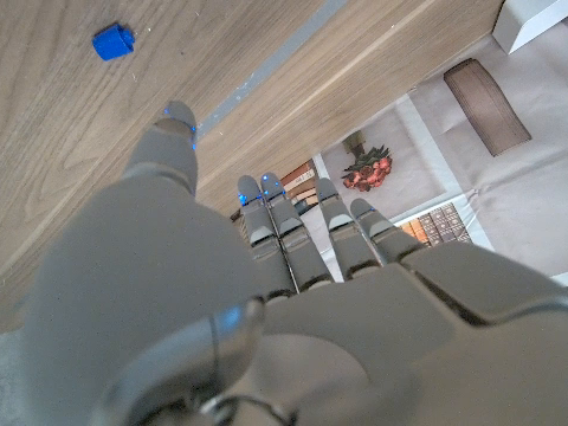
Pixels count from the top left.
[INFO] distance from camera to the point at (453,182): 16.9in.
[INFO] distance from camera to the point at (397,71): 16.3in.
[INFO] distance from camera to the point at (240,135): 15.6in.
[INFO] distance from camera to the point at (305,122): 17.1in.
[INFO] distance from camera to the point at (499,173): 15.7in.
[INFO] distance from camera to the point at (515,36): 15.0in.
